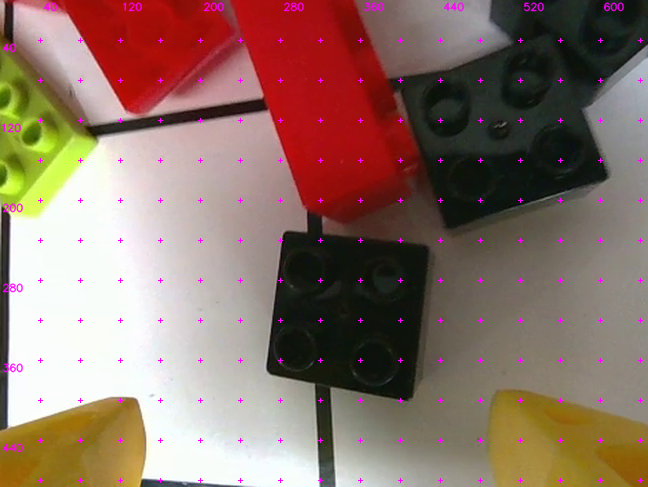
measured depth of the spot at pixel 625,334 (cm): 11.4
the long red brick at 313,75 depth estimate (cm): 10.3
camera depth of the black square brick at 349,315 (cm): 11.0
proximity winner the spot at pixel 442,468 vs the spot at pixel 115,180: spot at pixel 442,468
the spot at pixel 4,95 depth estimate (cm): 14.8
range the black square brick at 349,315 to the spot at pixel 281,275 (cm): 1.7
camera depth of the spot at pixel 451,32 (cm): 12.7
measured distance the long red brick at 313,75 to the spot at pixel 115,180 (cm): 7.6
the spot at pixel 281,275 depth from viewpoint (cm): 11.5
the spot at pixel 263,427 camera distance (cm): 13.3
